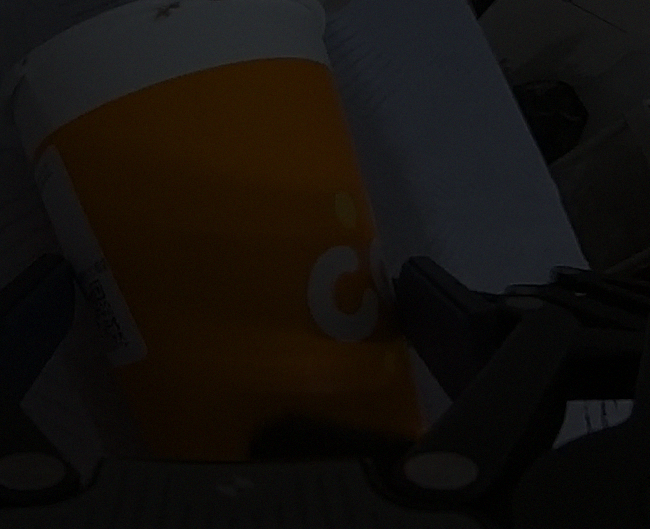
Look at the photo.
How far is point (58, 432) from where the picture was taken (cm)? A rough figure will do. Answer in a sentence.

The camera is separated from point (58, 432) by 16 centimeters.

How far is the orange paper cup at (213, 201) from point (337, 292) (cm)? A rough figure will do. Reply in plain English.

Straight-line distance, the orange paper cup at (213, 201) to point (337, 292): 3 centimeters.

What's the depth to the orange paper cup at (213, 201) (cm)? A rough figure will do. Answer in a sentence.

In camera coordinates, the orange paper cup at (213, 201) has a depth of 14 centimeters.

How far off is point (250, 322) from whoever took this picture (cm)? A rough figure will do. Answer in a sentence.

The picture puts point (250, 322) at a depth of 14 centimeters.

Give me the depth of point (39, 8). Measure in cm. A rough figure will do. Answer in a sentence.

Looking through the camera, point (39, 8) is about 20 centimeters away.

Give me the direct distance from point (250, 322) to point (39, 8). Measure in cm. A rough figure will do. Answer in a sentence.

A straight line from point (250, 322) to point (39, 8) would be 13 centimeters long.

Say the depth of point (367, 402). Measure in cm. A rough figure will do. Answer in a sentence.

From the viewpoint of this photo, point (367, 402) is 15 centimeters away.

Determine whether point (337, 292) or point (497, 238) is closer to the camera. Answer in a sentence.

Between point (337, 292) and point (497, 238), the one more in the foreground is point (337, 292).

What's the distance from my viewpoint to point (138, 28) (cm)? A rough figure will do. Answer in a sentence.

Point (138, 28) has a depth from the camera of 13 centimeters.

